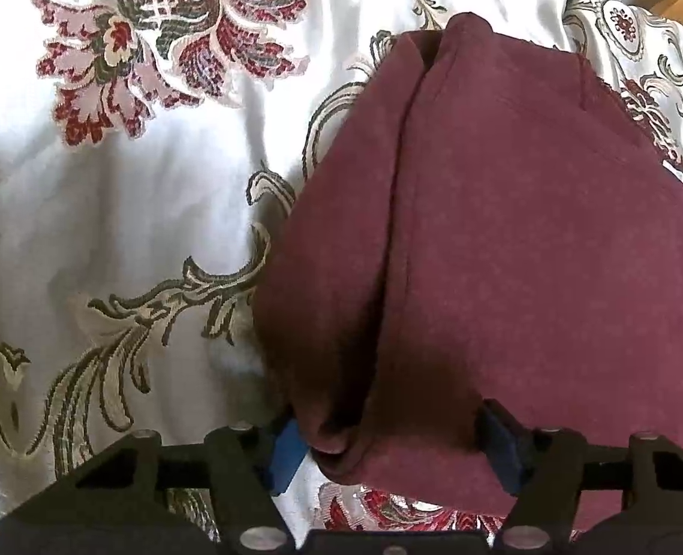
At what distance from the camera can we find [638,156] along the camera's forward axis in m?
0.234

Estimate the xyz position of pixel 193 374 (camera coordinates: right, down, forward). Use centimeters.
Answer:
(-5.3, 3.4, 15.2)

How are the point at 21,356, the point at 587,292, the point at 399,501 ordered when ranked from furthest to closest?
the point at 587,292, the point at 399,501, the point at 21,356

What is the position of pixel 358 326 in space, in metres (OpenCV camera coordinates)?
(0.006, 0.017, 0.153)

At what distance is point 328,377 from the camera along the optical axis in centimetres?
14.6

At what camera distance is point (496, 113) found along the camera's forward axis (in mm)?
203

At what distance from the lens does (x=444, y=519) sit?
168 mm

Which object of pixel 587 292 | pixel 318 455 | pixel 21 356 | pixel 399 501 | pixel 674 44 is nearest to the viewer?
pixel 21 356

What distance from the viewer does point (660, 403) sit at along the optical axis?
0.195 metres

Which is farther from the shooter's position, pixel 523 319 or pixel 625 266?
pixel 625 266

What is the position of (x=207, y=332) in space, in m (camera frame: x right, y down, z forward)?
(-0.049, 0.020, 0.158)

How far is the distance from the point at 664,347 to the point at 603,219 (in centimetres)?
8.5

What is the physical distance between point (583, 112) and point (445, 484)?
224 mm

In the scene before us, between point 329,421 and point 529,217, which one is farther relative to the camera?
point 529,217

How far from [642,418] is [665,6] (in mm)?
452

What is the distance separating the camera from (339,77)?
20.6cm

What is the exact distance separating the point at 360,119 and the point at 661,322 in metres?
0.201

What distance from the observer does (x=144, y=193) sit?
15.5 centimetres

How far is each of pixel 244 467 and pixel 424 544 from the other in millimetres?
41

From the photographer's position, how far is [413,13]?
23.2 centimetres

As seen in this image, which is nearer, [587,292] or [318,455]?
[318,455]

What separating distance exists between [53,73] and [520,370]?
0.699ft

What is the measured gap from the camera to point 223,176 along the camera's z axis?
0.174 meters
